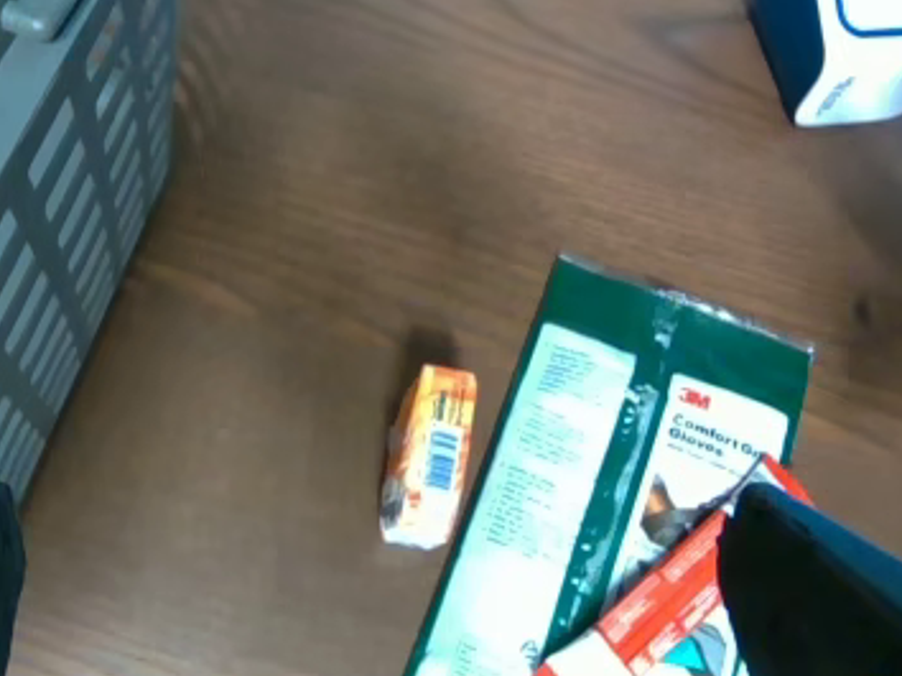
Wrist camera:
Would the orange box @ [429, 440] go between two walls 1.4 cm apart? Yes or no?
No
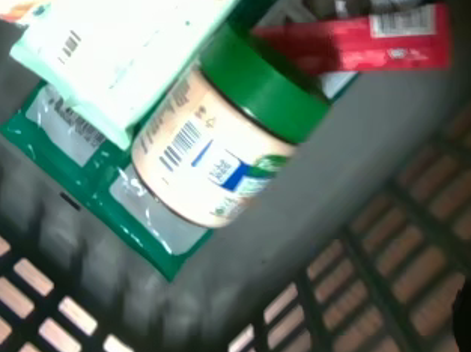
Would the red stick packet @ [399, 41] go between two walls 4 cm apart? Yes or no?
Yes
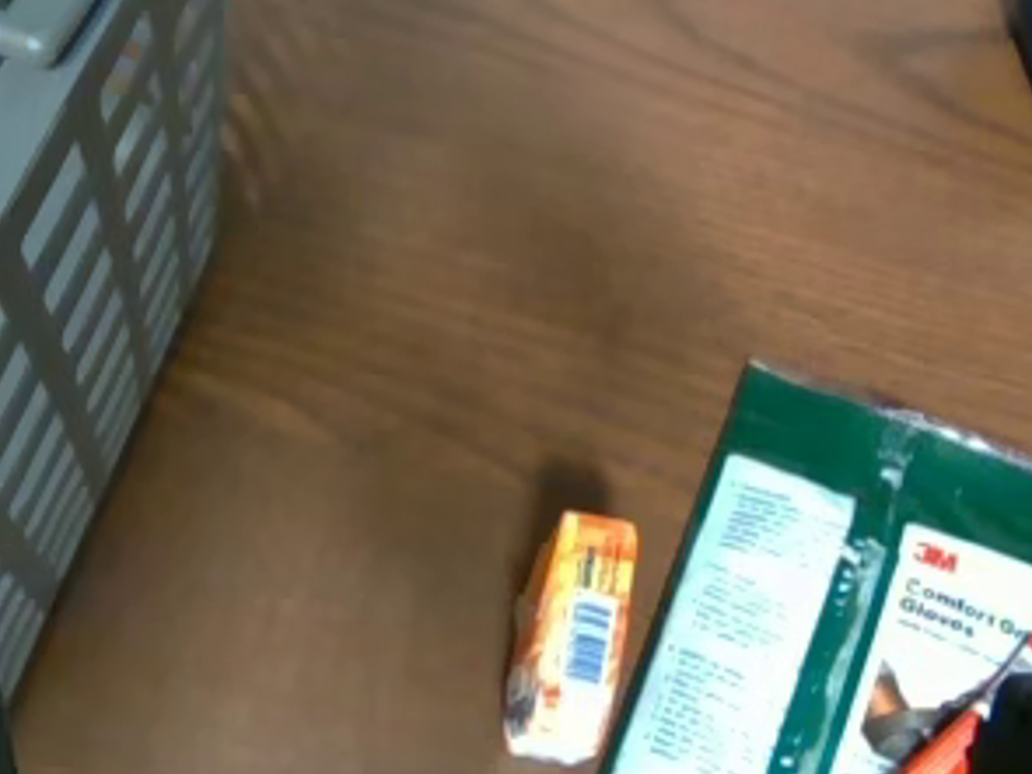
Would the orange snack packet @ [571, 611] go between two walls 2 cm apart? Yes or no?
No
